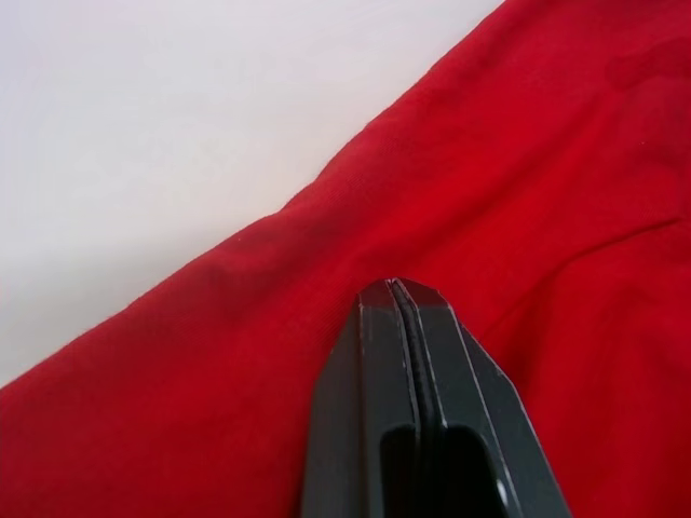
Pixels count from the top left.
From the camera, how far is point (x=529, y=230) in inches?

Relative to the camera, point (x=529, y=230) sits at a depth of 4.4 inches.

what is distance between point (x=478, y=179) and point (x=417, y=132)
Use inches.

The segment joining point (x=478, y=179) and point (x=417, y=132) has a length of 0.8 inches.

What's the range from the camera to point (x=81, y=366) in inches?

The z-distance from the camera to point (x=81, y=366) is 3.0 inches.

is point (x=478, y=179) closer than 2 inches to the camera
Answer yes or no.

No

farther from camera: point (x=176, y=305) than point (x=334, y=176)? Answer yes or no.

No

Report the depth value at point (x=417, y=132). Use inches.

Along the camera's viewing axis, point (x=417, y=132) is 4.6 inches out.

